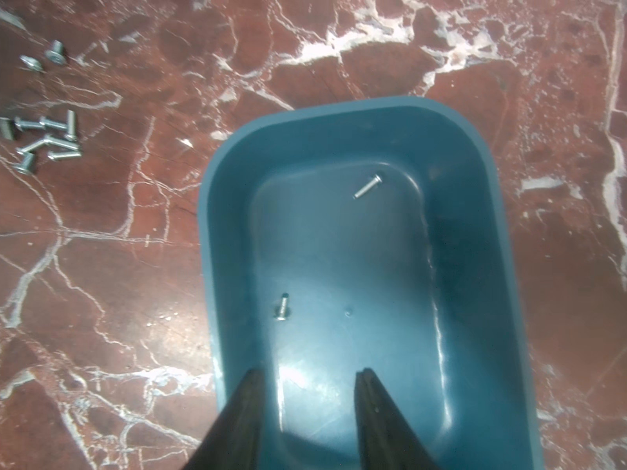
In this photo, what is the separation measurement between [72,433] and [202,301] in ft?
0.449

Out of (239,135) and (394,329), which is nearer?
(239,135)

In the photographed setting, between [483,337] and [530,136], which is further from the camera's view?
[530,136]

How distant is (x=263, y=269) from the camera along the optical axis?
20.5 cm

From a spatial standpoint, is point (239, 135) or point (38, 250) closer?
point (239, 135)

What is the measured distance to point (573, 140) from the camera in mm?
217

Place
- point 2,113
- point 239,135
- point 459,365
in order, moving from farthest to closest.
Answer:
point 2,113, point 459,365, point 239,135

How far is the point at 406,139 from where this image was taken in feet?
0.569

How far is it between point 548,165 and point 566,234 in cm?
5.4

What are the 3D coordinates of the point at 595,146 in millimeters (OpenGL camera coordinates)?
(228, 67, -217)

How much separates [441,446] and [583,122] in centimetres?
26.3

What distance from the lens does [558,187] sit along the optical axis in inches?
8.48

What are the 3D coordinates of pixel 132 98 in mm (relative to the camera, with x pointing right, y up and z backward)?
(-147, 104, -211)

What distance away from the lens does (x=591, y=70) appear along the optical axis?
219 mm

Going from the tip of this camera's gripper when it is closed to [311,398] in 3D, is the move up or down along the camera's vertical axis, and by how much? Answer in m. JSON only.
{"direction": "down", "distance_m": 0.067}

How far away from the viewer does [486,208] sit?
14.3 cm

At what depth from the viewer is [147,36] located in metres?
0.213

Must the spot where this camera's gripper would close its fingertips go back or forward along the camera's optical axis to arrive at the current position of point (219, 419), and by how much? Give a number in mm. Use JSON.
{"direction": "back", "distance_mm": 25}

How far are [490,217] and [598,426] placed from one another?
0.207m

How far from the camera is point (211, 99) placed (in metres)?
0.212

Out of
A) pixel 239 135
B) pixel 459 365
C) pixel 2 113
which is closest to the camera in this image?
pixel 239 135

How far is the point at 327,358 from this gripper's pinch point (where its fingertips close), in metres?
0.116

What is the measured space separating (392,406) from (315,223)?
14.4 cm

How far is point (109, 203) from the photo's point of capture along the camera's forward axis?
0.682 ft

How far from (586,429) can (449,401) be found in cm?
11.4

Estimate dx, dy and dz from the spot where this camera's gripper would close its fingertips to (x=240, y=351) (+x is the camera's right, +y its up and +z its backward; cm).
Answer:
(-4.5, -2.0, -7.2)

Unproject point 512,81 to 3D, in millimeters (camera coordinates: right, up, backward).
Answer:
(162, 117, -217)
